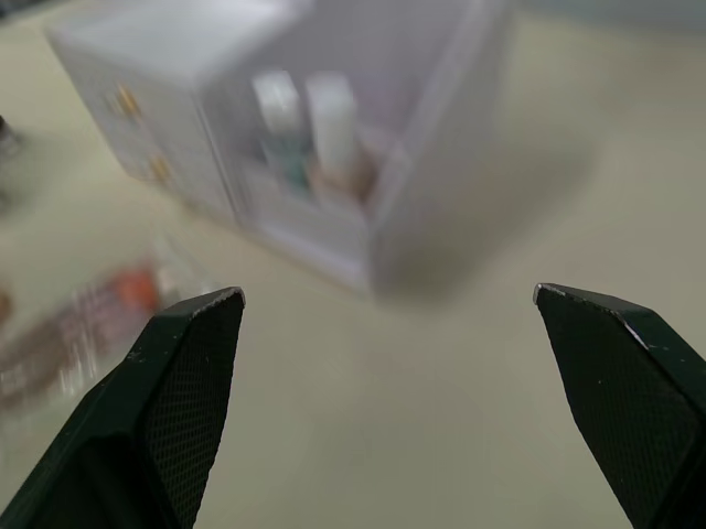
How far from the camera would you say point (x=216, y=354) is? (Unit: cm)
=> 8.2 cm
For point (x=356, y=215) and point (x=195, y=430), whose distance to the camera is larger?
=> point (x=356, y=215)
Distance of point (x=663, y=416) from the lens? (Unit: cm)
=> 6.1 cm
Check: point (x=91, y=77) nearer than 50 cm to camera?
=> yes
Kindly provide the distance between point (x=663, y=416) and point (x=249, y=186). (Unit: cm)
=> 27.2 cm
